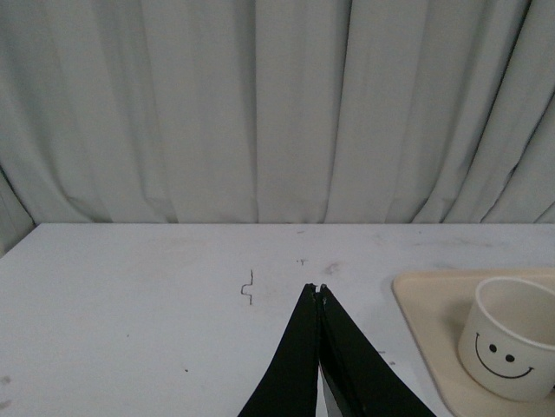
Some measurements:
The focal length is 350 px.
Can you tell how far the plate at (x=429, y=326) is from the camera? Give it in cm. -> 42.3 centimetres from the camera.
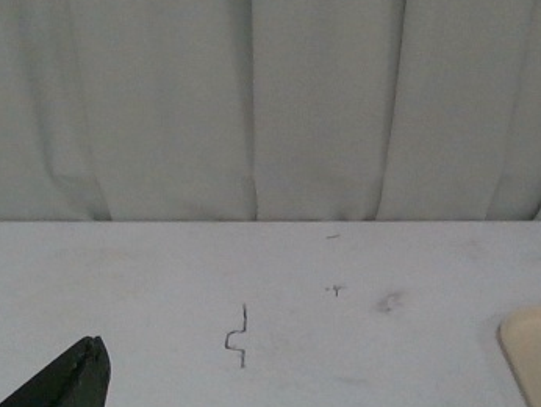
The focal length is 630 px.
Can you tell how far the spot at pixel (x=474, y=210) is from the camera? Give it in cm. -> 60.6 centimetres from the camera.
